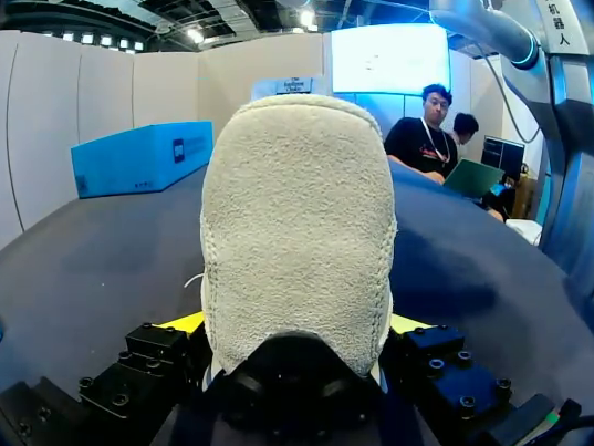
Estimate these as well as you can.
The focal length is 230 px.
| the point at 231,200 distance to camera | 0.07 metres |
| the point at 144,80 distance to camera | 1.77 metres |
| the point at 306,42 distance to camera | 1.86 metres |
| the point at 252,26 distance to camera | 3.50 metres |
